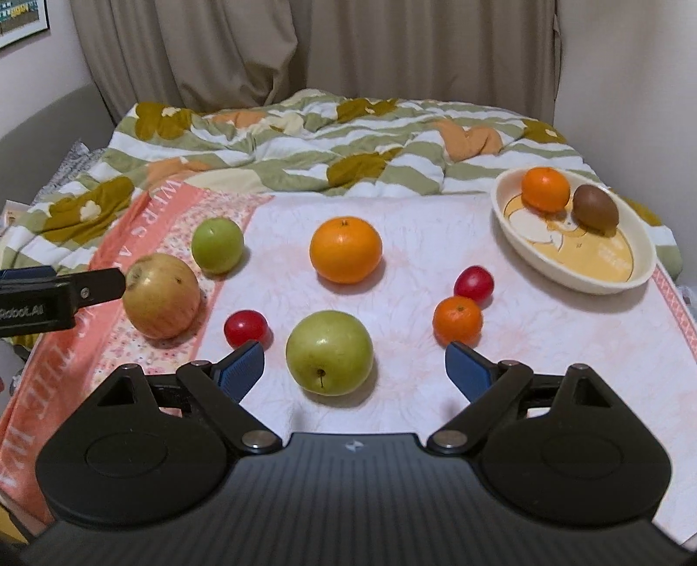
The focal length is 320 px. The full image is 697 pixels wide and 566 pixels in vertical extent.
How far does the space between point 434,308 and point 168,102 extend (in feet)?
5.01

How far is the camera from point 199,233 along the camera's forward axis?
27.2cm

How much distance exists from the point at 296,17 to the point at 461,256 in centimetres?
124.2

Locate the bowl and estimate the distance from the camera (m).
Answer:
(566, 279), 0.224 m

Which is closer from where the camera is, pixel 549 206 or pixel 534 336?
pixel 534 336

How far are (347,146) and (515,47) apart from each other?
95.5 cm

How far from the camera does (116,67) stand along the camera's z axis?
1002 mm

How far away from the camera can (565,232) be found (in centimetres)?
29.2

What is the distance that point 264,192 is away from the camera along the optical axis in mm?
724

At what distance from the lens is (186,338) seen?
0.24 m

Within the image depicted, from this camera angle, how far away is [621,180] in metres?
0.74

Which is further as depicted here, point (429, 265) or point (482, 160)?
point (482, 160)

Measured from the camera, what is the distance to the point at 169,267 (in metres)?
0.23

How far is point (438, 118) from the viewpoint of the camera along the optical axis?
0.91 metres

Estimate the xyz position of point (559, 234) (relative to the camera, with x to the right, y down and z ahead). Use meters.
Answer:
(0.216, -0.036, 0.290)

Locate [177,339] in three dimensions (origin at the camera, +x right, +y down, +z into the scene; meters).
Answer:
(-0.145, 0.060, 0.239)

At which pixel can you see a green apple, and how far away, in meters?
(329, 352), 0.178 meters

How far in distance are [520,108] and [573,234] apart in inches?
50.92

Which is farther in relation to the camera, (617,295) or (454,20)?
(454,20)
